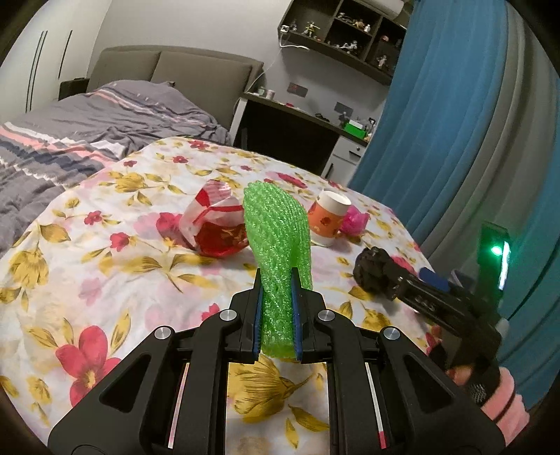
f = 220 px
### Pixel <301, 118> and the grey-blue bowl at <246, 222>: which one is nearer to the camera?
I don't see a grey-blue bowl.

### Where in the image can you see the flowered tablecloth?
<104, 280>

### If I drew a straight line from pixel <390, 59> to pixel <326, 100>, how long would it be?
About 29.3 in.

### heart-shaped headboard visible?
nope

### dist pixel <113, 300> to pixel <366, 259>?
About 12.0 in, straight-line.

